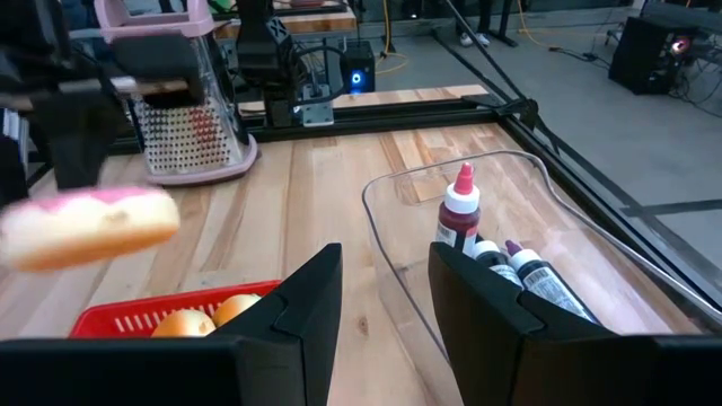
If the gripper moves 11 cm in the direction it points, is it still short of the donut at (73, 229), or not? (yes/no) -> no
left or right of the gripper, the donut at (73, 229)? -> left
